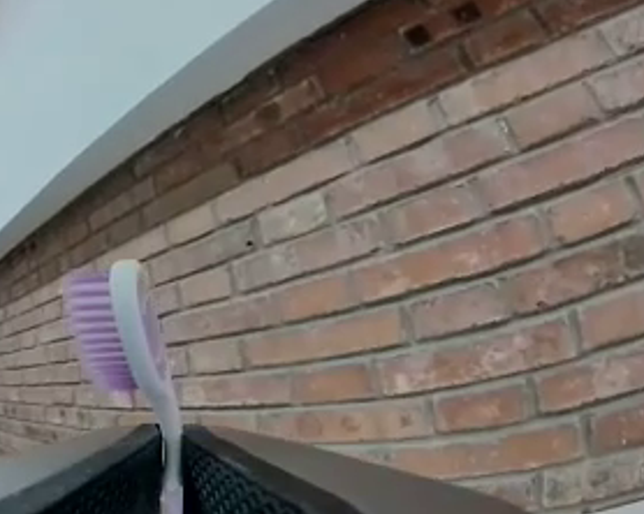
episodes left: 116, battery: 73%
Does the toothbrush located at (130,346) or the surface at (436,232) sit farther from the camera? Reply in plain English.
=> It's the surface at (436,232).
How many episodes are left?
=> There are 116 episodes left.
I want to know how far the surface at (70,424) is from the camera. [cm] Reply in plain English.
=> 65.8 centimeters, roughly.
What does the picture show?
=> A white and purple toothbrush is held upright between dark gripper fingers, with a brick wall behind it.
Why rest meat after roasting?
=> Resting lets the juices settle back into the meat, so fewer run out when it is cut.
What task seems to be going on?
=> The gripper seems to be holding or moving a toothbrush.
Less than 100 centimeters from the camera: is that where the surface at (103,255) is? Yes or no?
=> Yes
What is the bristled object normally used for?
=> Cleaning teeth.
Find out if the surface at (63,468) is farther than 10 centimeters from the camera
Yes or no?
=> No
